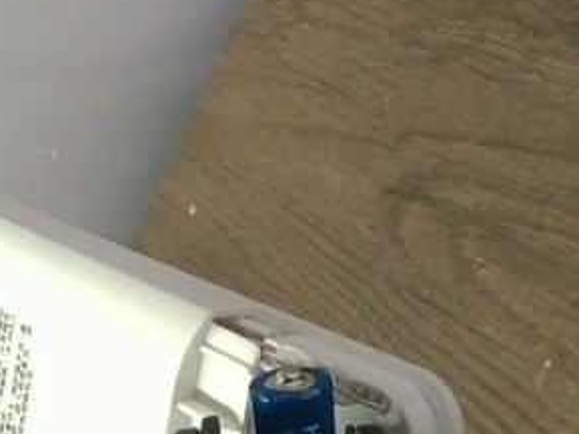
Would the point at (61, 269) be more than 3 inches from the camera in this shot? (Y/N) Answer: Y
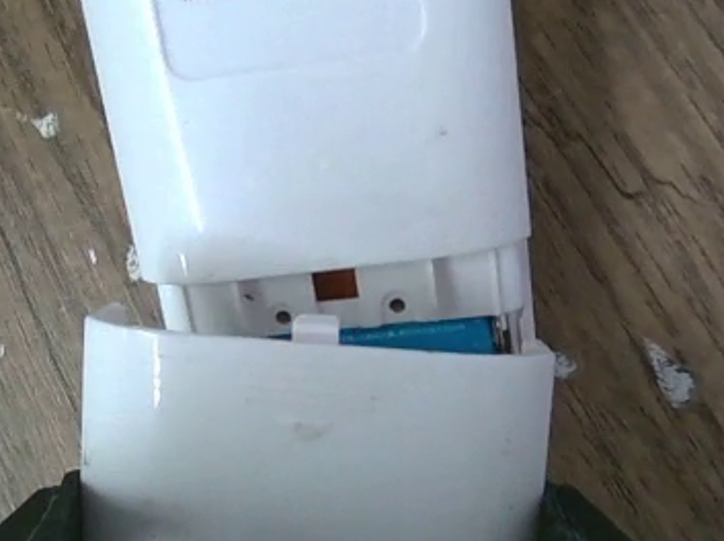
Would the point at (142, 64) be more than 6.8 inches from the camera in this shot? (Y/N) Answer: N
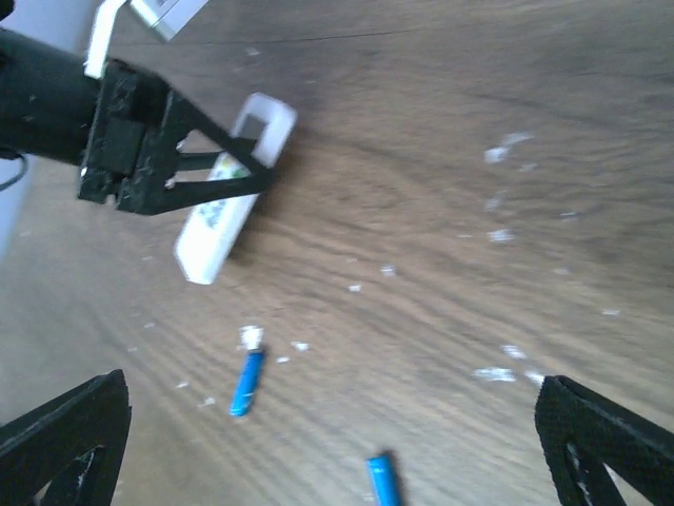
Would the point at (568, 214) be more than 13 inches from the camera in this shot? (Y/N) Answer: N
